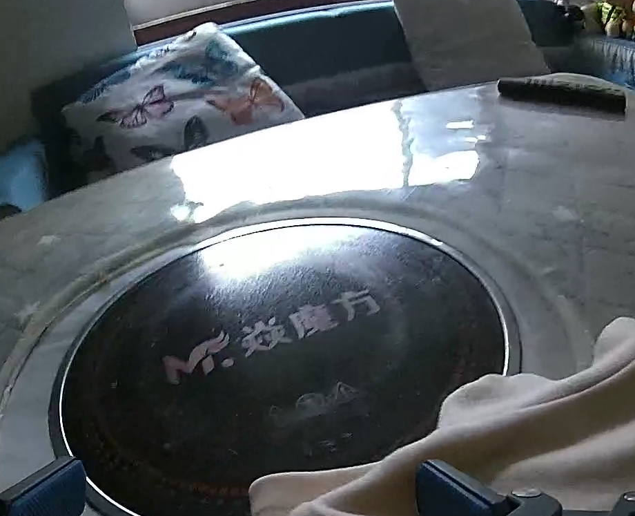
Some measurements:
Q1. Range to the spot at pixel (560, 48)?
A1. 2036 millimetres.

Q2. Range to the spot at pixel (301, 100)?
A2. 1824 millimetres.

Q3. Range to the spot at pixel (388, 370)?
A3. 220 millimetres.

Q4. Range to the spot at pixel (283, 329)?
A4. 255 millimetres.

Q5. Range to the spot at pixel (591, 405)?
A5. 154 millimetres.

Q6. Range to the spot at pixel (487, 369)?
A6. 211 millimetres.

